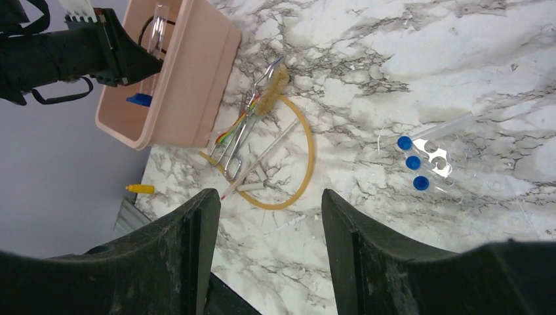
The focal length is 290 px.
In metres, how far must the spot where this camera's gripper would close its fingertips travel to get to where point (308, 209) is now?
0.279

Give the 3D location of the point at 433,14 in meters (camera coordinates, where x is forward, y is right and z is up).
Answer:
(0.356, 0.194, 0.182)

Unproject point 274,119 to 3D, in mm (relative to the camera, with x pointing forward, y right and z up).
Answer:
(482, -9, 68)

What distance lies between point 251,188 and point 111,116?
33.9 centimetres

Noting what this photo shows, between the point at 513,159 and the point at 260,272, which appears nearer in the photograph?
the point at 513,159

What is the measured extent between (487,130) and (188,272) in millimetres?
337

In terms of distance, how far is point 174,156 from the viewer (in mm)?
636

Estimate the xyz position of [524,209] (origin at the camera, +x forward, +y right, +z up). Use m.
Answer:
(0.277, 0.242, -0.049)

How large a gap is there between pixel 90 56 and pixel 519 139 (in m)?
0.506

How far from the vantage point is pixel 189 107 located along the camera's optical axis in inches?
19.66

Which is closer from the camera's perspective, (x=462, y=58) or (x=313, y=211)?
(x=462, y=58)

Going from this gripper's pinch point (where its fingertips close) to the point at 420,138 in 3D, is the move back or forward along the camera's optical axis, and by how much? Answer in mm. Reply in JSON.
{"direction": "forward", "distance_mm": 193}

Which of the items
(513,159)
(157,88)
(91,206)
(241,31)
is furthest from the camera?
(91,206)

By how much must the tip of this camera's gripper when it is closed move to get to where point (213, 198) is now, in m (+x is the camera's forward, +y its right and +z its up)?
(-0.015, -0.026, 0.000)

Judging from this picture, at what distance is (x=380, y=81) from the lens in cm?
38.2

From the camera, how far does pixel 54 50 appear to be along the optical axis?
331 mm

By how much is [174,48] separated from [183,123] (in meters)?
0.125

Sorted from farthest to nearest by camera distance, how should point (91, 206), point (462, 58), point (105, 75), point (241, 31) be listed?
point (91, 206), point (241, 31), point (105, 75), point (462, 58)

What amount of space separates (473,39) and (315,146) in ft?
0.761

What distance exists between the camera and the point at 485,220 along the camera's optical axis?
29.4cm

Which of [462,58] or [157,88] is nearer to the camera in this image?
[462,58]

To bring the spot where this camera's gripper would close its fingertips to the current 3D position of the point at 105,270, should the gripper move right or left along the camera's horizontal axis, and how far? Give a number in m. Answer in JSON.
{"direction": "left", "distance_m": 0.028}

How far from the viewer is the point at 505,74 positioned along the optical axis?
30.2 centimetres

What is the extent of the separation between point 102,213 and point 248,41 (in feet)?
1.823

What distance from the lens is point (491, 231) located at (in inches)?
11.39

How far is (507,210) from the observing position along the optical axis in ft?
0.935

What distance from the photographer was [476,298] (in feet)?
0.119
